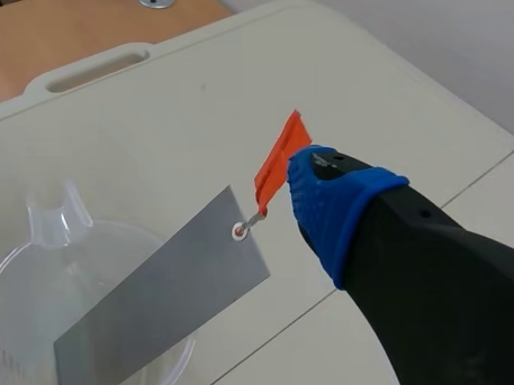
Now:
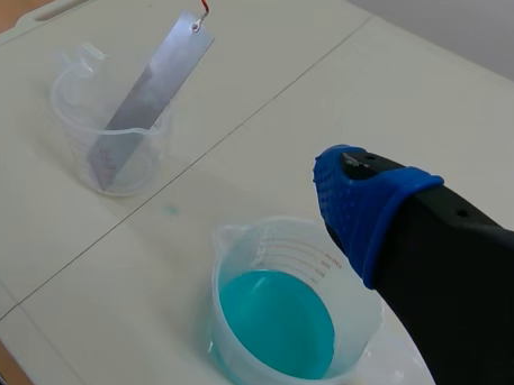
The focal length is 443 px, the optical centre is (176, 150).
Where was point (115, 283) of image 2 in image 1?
out of view
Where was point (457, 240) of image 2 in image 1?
on the gripper
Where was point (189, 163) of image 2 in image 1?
[209, 377]
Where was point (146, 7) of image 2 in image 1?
[199, 87]
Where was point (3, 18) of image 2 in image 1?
[49, 42]
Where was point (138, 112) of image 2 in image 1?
[133, 329]
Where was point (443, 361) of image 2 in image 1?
on the gripper
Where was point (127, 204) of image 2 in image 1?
out of view
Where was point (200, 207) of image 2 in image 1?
out of view
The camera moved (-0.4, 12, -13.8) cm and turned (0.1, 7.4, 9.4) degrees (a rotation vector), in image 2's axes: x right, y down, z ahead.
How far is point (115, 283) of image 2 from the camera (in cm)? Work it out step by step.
Same point in image 1: out of view, so can't triangulate
Depth by eye ~ 32.3 cm
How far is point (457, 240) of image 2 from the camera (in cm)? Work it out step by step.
Same point in image 1: it moves with the camera, so can't triangulate
Depth by eye ~ 7.2 cm
